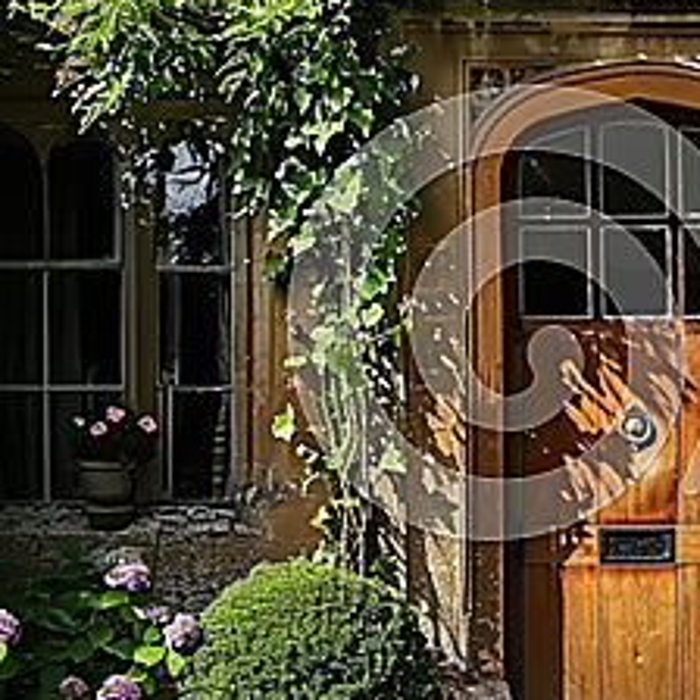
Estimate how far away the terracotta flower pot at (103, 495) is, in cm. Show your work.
Endpoints: (106, 461), (106, 530)
True span ≈ 23.6 cm
Span in the image = 530 - 461 = 69 px
Focal length ≈ 2010 px
Depth = focal length · true span / span in the image = 2010 · 23.6 / 69 = 687.5 cm
